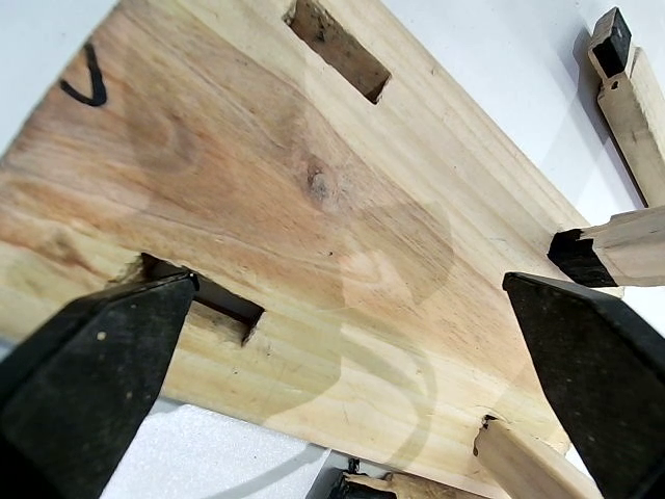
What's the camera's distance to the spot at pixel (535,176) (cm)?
~14.2 cm
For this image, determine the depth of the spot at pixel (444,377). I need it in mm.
~128 mm
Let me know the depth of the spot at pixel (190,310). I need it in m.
~0.090 m
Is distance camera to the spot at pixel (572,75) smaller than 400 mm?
Yes
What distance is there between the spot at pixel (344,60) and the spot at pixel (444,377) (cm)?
~12.4 cm
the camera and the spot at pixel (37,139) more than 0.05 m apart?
Yes
